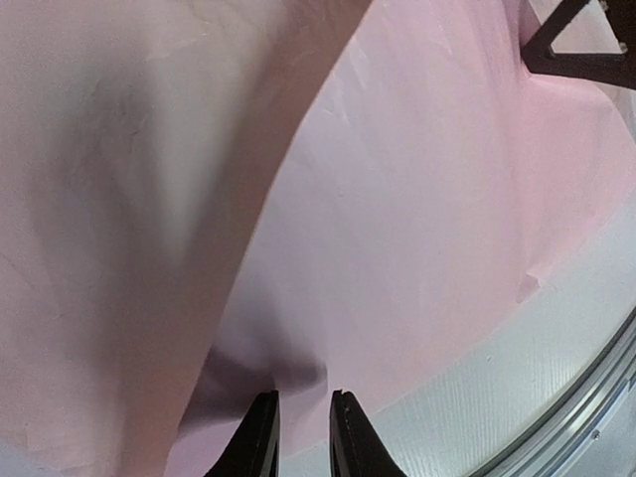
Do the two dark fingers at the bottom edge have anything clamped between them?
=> No, nothing visible
What's the z-distance of the spot @ 417,199 from the camera? Round it.
=> Depth: 15 cm.
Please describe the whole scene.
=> A large, thin, pale pink sheet, perhaps fabric or paper, fills most of the view, with a fold running through it and soft shadows on it. It lies over a smooth pale surface with a shiny, metallic-looking curved edge in the lower right corner. Two dark gripper fingers show at the bottom, and part of a dark frame is in the upper right.
left or right to line up w/ the spot @ 417,199?
=> Right, as far as I can tell.
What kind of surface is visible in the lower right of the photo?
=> A smooth, pale surface
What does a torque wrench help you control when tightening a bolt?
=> How much turning force is applied
